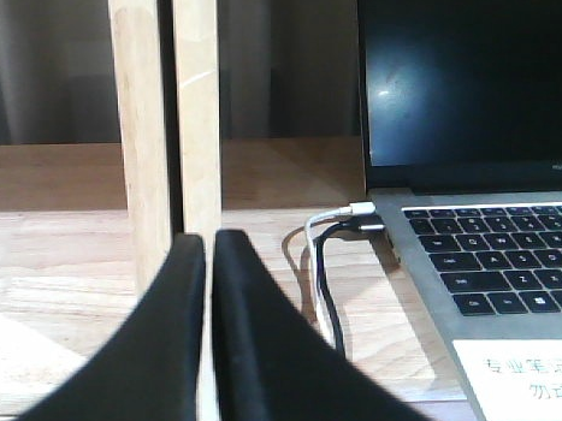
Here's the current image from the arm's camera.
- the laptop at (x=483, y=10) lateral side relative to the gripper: right
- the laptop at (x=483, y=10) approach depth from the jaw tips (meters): 0.37
